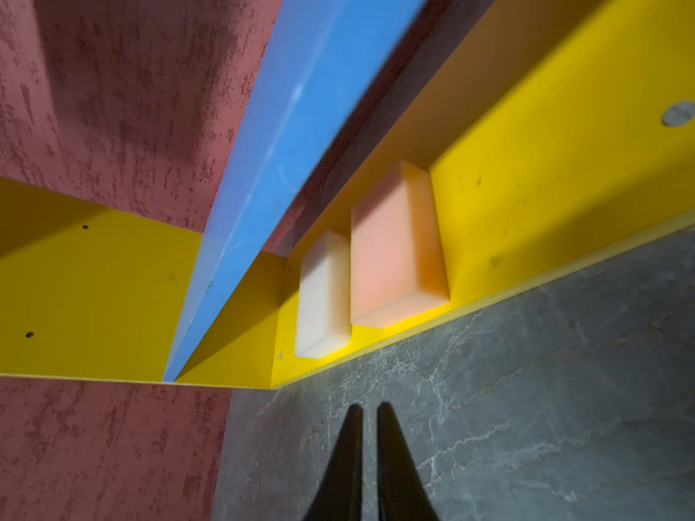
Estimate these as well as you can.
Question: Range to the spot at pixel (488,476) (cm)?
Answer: ~14.7 cm

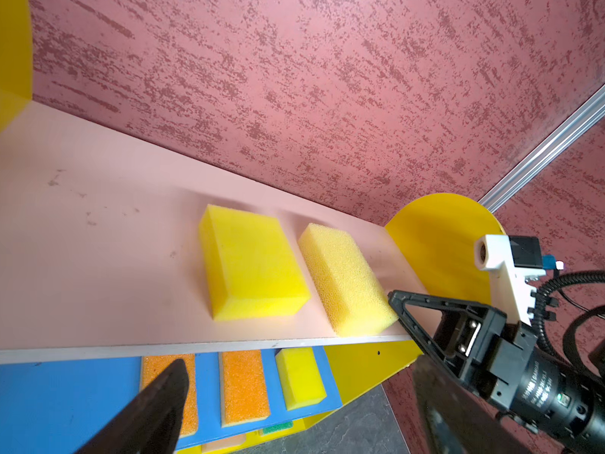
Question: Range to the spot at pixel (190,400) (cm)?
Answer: ~34.5 cm

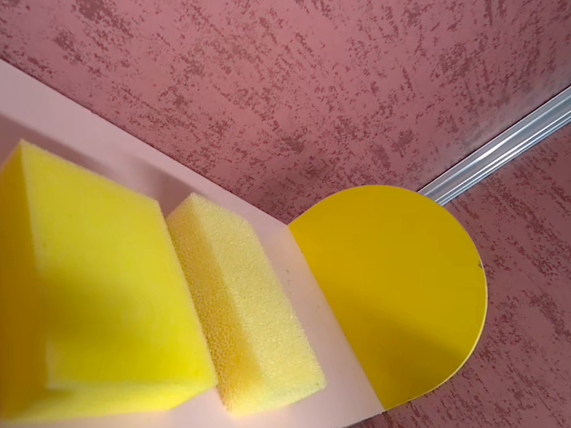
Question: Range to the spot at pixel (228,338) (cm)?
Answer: ~18.7 cm

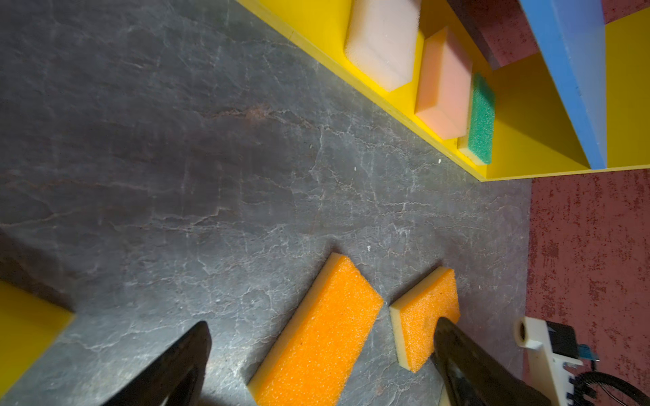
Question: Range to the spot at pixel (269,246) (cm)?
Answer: ~18.1 cm

